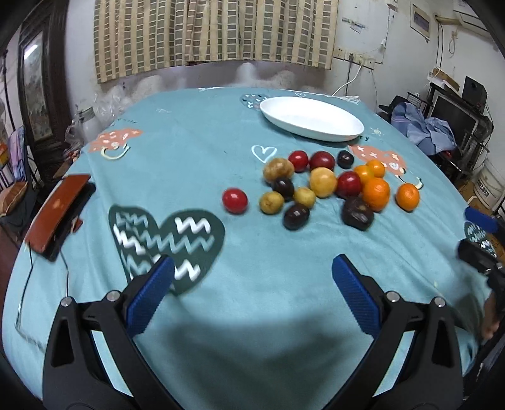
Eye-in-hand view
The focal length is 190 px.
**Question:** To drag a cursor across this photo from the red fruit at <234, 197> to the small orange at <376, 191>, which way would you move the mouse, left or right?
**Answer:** right

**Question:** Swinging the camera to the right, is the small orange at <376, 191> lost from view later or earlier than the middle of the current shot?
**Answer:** later

